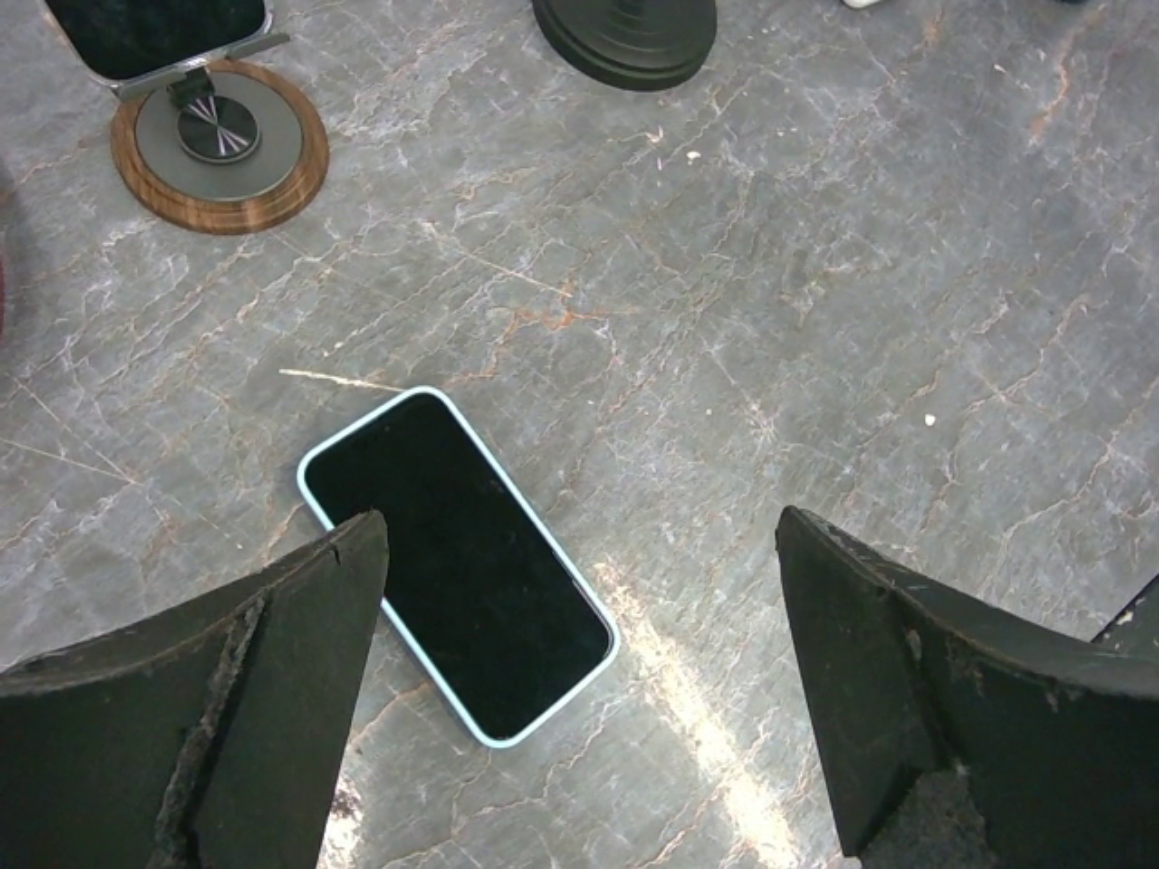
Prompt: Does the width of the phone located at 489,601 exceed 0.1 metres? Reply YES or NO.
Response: NO

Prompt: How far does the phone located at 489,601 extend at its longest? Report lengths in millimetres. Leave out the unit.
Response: 150

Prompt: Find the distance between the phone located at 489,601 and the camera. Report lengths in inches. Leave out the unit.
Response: 11.9

